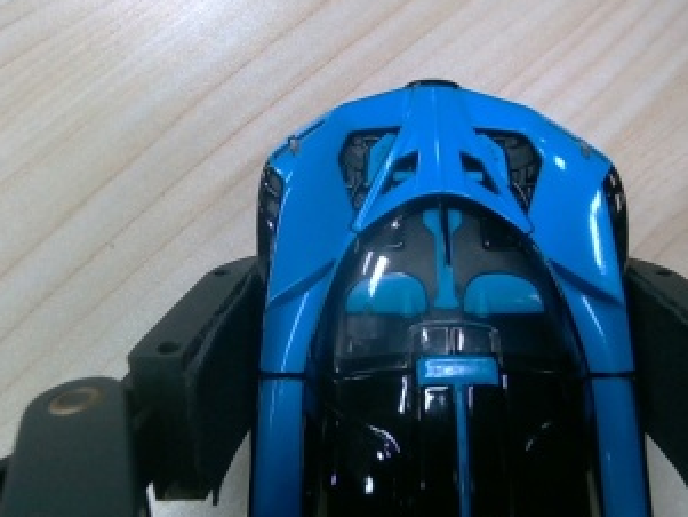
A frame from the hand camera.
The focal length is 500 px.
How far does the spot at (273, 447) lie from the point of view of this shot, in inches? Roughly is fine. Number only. 3
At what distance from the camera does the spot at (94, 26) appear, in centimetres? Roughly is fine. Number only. 13
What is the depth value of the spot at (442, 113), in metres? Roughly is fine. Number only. 0.09
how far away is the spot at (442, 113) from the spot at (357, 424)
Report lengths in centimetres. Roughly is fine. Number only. 5
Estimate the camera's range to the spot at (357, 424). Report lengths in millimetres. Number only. 72
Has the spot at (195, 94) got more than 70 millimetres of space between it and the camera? Yes.
